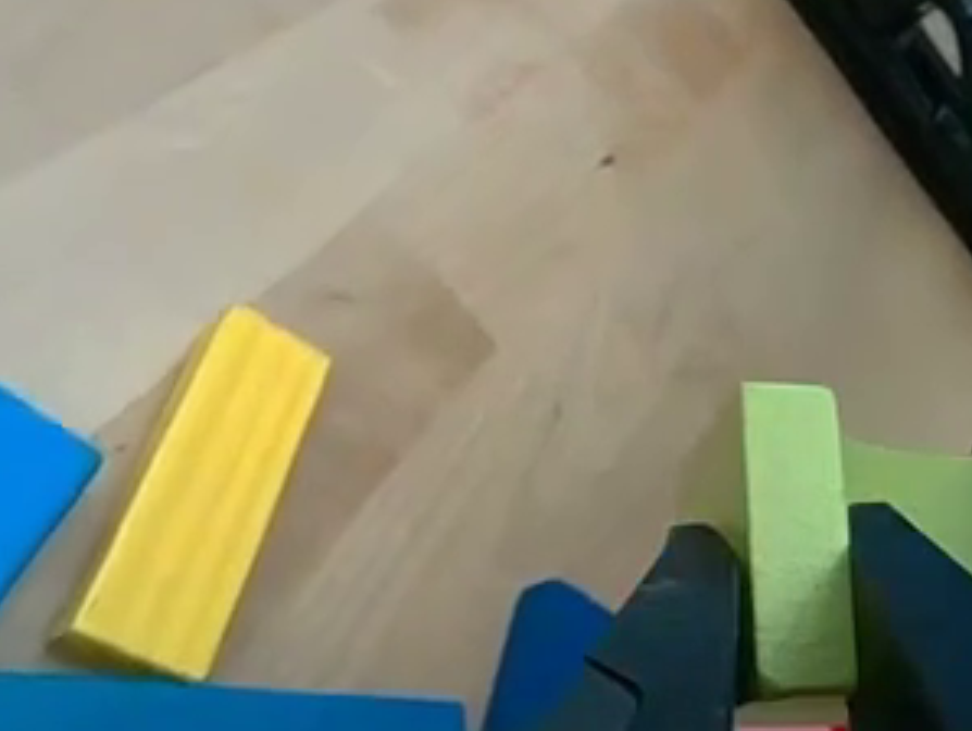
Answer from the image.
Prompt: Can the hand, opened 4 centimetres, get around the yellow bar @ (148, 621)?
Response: Yep

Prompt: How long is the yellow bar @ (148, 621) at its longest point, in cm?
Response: Approx. 7.2 centimetres

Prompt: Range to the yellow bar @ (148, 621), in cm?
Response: Approx. 17.9 centimetres

